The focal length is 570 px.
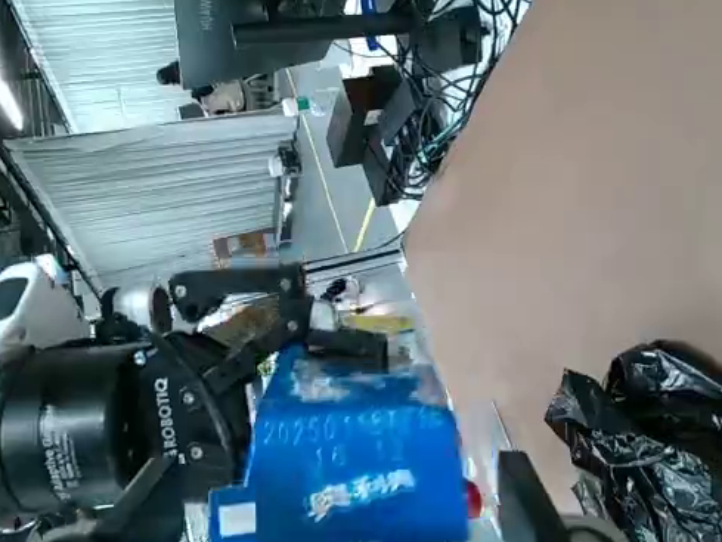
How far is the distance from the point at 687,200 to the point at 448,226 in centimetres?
54.6

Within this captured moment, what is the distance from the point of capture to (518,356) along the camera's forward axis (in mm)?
909

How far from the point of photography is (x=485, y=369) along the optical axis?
103.6 centimetres

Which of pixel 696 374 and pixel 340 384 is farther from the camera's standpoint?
pixel 696 374

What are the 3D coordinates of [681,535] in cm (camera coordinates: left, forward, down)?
(-33.9, 59.8, 28.0)

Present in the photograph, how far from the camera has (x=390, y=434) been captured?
14.8 centimetres

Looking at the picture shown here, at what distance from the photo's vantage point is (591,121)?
0.64 metres

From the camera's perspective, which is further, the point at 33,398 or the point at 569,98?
the point at 569,98

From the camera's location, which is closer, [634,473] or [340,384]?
[340,384]

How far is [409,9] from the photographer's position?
1003mm

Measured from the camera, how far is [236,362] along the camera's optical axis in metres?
0.22

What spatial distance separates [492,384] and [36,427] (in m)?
0.91

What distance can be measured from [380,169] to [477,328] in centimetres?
40.6

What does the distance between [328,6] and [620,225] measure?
70.3cm

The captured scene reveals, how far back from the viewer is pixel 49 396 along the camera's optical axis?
0.674 feet

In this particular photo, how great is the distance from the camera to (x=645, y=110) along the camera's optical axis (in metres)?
0.56

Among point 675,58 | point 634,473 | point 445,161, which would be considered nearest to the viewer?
point 675,58

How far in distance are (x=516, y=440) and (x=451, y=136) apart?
534 mm

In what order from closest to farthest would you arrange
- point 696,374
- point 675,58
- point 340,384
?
point 340,384
point 675,58
point 696,374

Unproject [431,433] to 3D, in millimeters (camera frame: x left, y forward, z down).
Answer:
(-18, 147, 42)

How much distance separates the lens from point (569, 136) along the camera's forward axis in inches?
27.02

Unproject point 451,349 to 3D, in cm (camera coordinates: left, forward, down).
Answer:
(-18.4, 116.7, 15.9)

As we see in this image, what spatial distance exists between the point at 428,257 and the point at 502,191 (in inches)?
13.50
